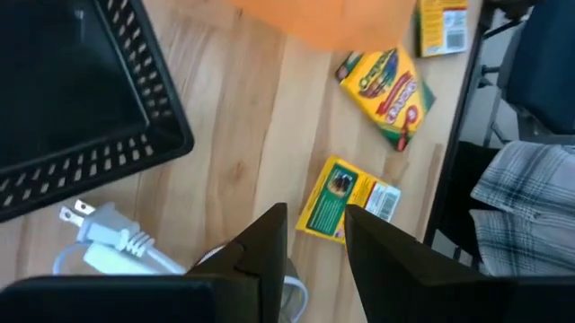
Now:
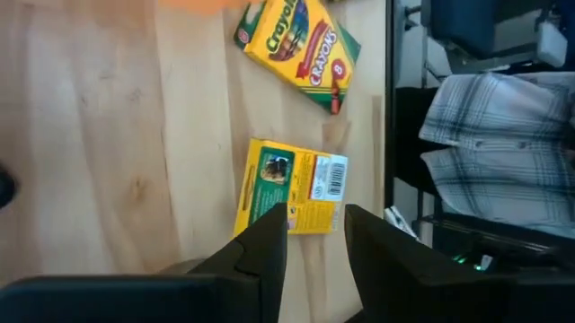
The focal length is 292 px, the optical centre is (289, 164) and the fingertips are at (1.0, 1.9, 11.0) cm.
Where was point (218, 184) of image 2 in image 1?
[293, 183]
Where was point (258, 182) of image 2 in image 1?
[324, 190]
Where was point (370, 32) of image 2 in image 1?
[447, 88]
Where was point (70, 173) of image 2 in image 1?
[200, 145]
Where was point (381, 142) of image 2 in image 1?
[433, 187]
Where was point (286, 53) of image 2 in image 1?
[372, 92]
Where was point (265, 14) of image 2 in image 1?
[364, 59]
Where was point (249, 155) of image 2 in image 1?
[324, 167]
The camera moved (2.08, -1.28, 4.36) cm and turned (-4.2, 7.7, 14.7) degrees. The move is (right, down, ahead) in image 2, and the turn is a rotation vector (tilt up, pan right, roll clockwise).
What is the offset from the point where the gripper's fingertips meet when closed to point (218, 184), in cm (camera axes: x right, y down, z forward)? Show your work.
In image 1: (293, 183)
Lens distortion: small
With the camera's turn undone = (293, 183) rotated by (4.2, -7.7, -14.7) degrees = (256, 165)
Disparity in x = 256 − 218 = 38 px
Pixels from centre = 256 − 289 = -33 px
Depth = (focal length × move right − pixels from centre × move ahead) / disparity = (292 × 2.08 − (-33) × 4.36) / 38 = (607.36 − (-143.88)) / 38 = 751.24 / 38 = 19.8 cm
Right of the camera = (x − centre x) × depth / focal length = (218 − 289) × 19.8 / 292 = -4.8 cm
Down from the camera = (y − centre y) × depth / focal length = (184 − 164) × 19.8 / 292 = 1.4 cm
From the fingertips = (right, down, depth) − fingertips = (-4.8, 1.4, 19.8) − (1.0, 1.9, 11.0) = (-5.8, -0.5, 8.8) cm
Would closing now pinch that exact spot? no
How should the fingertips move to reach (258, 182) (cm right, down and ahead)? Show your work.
In image 1: (324, 190)
Lens distortion: small
With the camera's turn undone = (324, 190) rotated by (4.2, -7.7, -14.7) degrees = (288, 164)
Disparity in x = 288 − 258 = 30 px
Pixels from centre = 288 − 289 = -1 px
Depth = (focal length × move right − pixels from centre × move ahead) / disparity = (292 × 2.08 − (-1) × 4.36) / 30 = (607.36 − (-4.36)) / 30 = 611.72 / 30 = 20.4 cm
Right of the camera = (x − centre x) × depth / focal length = (258 − 289) × 20.4 / 292 = -2.2 cm
Down from the camera = (y − centre y) × depth / focal length = (182 − 164) × 20.4 / 292 = 1.3 cm
From the fingertips = (right, down, depth) − fingertips = (-2.2, 1.3, 20.4) − (1.0, 1.9, 11.0) = (-3.2, -0.6, 9.4) cm
Would closing now pinch that exact spot? no
